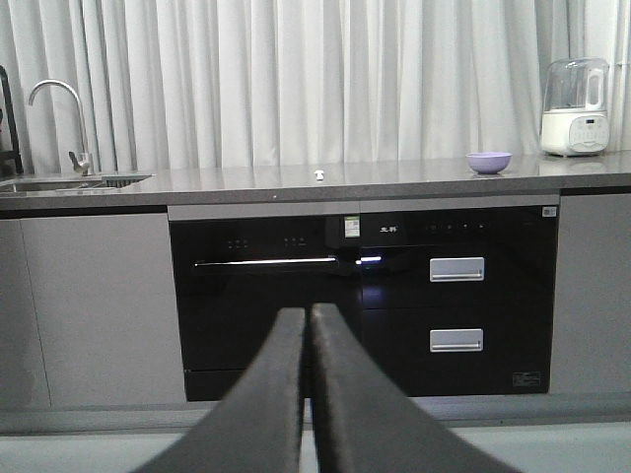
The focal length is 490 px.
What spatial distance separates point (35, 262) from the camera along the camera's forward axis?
152.2 cm

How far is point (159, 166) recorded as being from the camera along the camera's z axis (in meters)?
2.147

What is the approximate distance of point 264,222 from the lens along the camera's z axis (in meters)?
1.489

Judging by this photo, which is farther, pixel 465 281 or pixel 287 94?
pixel 287 94

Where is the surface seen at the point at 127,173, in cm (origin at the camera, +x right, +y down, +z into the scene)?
(-72.8, -17.4, 200.7)

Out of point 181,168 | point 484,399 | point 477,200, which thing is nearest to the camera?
point 477,200

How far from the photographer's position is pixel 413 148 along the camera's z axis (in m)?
2.041

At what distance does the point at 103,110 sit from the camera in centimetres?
207.3

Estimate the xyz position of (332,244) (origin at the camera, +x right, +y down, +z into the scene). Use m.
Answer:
(0.085, 0.089, 1.499)

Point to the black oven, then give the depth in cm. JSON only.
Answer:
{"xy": [246, 297], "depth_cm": 153.8}

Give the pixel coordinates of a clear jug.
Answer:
(575, 107)

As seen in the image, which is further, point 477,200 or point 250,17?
point 250,17

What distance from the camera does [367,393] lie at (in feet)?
0.258

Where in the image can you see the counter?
[227, 183]

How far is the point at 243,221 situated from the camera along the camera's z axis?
4.884 feet

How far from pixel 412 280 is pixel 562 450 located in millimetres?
670

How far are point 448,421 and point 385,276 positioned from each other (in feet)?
1.797

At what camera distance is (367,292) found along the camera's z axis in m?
1.530

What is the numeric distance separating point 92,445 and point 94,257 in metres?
0.623

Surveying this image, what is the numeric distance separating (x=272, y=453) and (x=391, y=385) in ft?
0.087
